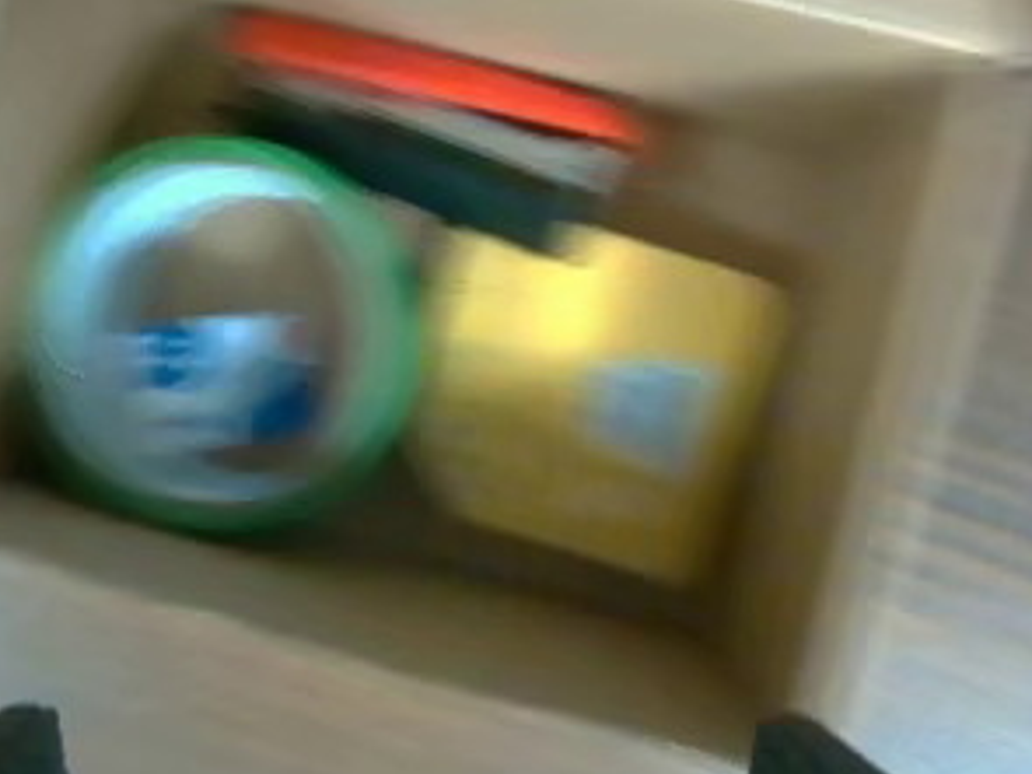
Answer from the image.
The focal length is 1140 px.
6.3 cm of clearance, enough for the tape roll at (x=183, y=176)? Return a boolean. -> false
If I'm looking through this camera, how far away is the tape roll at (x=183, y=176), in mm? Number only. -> 269
